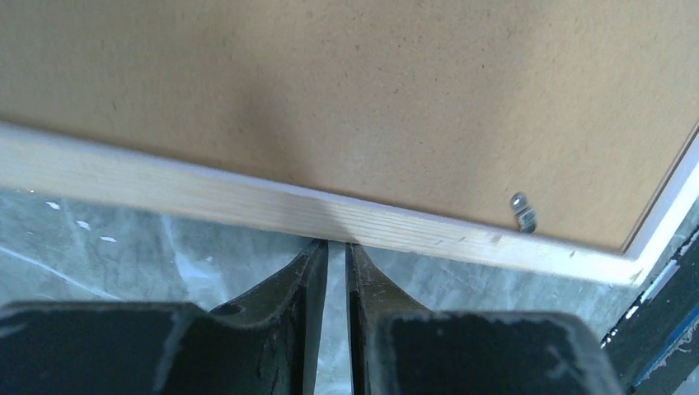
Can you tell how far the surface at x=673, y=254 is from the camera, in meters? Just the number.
0.227

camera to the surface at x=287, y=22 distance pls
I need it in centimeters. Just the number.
11.1

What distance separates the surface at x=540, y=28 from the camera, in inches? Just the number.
5.3

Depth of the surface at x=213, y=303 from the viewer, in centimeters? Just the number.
14.8

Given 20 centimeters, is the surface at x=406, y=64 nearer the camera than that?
Yes

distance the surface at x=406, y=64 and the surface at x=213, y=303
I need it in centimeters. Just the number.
12.2

